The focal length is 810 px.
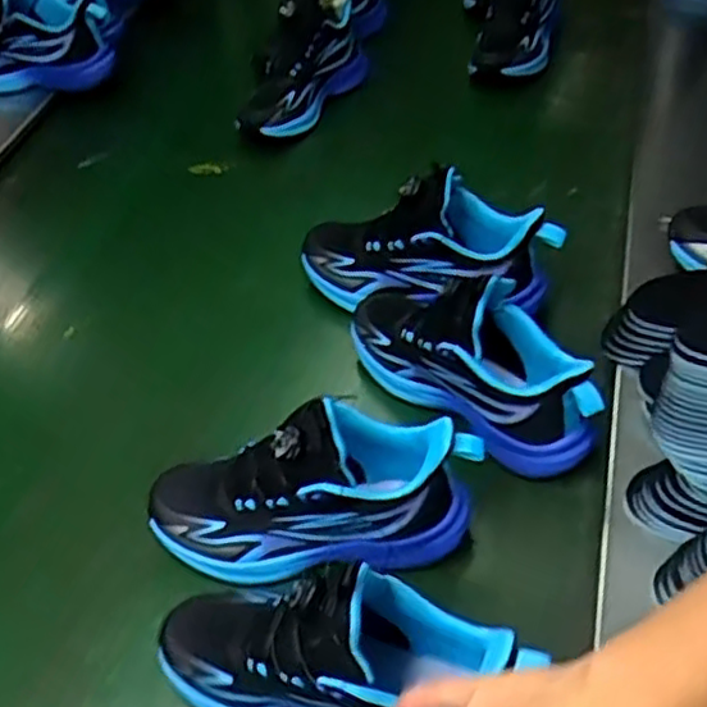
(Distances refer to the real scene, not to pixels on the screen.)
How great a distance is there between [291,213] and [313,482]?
0.536m

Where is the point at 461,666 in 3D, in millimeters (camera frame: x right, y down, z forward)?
(70, 202, 520)

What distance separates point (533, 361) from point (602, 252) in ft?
0.680

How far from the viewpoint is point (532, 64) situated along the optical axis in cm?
100.7

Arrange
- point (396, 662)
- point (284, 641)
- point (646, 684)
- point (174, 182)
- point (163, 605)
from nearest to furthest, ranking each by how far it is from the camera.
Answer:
point (646, 684), point (284, 641), point (396, 662), point (163, 605), point (174, 182)

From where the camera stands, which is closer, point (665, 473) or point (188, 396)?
point (665, 473)

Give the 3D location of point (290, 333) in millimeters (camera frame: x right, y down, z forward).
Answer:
(-62, -19, 791)

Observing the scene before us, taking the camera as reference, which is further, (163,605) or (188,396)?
(188,396)

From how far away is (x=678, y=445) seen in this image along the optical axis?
52.8 centimetres

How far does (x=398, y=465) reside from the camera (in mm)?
602

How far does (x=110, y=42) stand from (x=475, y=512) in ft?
2.702

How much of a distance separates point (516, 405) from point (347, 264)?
0.241 meters

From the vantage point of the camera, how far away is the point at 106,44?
3.548 ft

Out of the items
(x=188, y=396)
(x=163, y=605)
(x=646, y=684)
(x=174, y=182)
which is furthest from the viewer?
(x=174, y=182)

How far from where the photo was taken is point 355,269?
0.767 metres

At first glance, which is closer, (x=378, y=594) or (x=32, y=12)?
(x=378, y=594)

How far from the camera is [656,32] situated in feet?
3.451

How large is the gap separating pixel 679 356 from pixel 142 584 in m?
0.415

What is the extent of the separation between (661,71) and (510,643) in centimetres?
89.4

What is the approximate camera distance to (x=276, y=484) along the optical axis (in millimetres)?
559

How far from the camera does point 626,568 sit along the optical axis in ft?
2.070

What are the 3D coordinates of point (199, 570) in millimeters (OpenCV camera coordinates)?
(-116, 164, 604)

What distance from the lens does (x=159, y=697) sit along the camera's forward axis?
541mm
